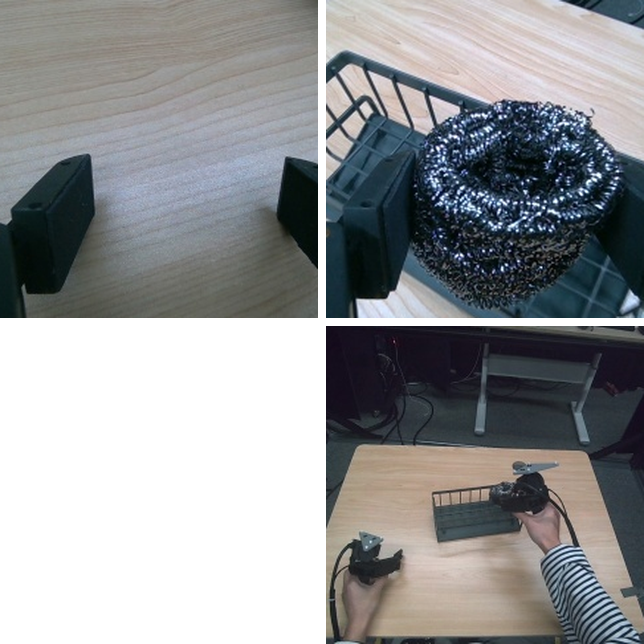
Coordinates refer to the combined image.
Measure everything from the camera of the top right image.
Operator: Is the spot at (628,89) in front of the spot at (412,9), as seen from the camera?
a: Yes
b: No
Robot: a: Yes
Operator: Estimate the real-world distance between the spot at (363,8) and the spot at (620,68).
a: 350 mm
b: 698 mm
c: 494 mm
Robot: a: 350 mm
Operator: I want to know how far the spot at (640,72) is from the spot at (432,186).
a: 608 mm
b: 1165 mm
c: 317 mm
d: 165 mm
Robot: c: 317 mm
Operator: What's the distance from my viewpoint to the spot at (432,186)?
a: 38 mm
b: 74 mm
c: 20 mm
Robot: b: 74 mm
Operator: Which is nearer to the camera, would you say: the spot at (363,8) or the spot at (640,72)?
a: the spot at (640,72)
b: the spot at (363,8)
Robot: a: the spot at (640,72)
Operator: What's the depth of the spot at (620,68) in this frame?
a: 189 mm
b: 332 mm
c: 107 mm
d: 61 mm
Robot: b: 332 mm
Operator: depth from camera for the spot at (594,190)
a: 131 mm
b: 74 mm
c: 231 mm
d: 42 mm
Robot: b: 74 mm
